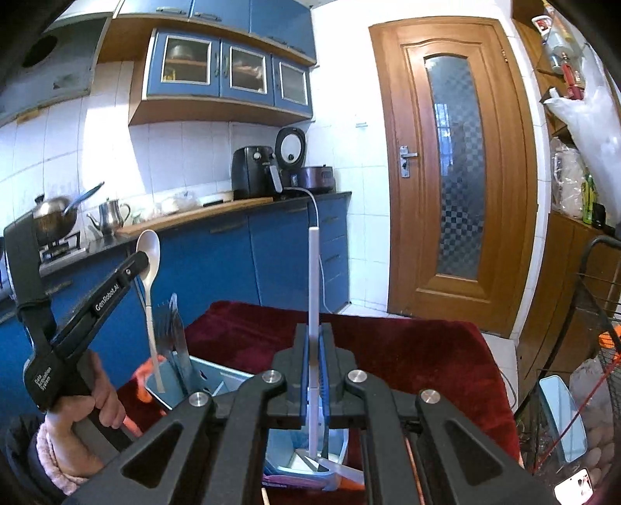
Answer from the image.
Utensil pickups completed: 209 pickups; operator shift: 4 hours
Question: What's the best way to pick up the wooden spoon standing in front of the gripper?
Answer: Grasp its handle gently.

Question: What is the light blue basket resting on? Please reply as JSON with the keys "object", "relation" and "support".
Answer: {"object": "light blue basket", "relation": "on", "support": "dark red cloth"}

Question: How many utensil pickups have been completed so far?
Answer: So far, 209 pickups have been completed.

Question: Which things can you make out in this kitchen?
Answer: I can see blue cabinets, a wooden door with a glass panel, a pot, a metal kettle, a black appliance, a wooden spoon, forks, a light blue basket and a dark red cloth.

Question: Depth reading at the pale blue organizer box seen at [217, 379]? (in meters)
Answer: 0.210 metres

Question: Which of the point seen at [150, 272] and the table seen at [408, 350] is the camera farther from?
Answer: the table

